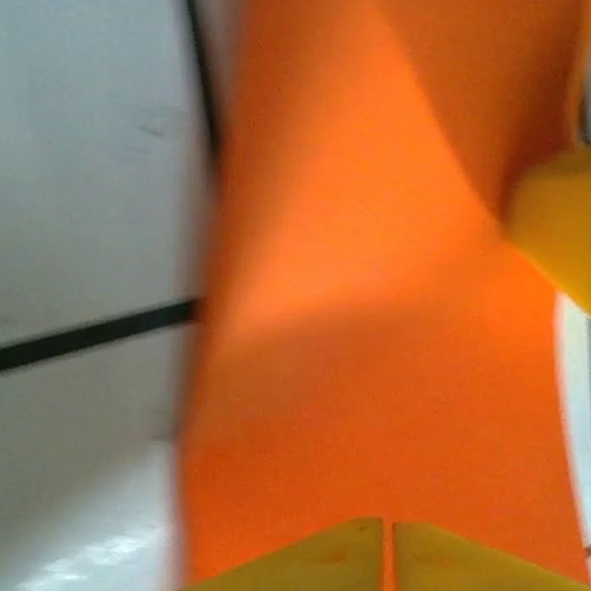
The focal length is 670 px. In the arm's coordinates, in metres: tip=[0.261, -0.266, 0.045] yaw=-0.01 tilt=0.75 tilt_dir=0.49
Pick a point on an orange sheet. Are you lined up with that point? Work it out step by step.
Orange sheet: at (376, 352)
Spot straight below the gripper: (256, 476)
Offset right in the picture ≈ 0.028 m
Offset up in the picture ≈ 0.020 m
Picture right, in the arm's axes = (cos(yaw), sin(yaw)) = (cos(-0.01), sin(-0.01)) = (1.000, -0.010)
Picture up, in the arm's axes = (-sin(yaw), cos(yaw)) = (0.010, 1.000)
Move = offset right × picture right + offset up × picture up = 0.028 × (1.000, -0.010) + 0.020 × (0.010, 1.000) = (0.028, 0.020) m
New position = tip + move = (0.261, -0.266) + (0.028, 0.020) = (0.289, -0.246) m
Distance to move = √(0.028² + 0.020²) = 0.034 m
Lined up (within 0.02 m)? 0.034 ≥ 0.02, so no
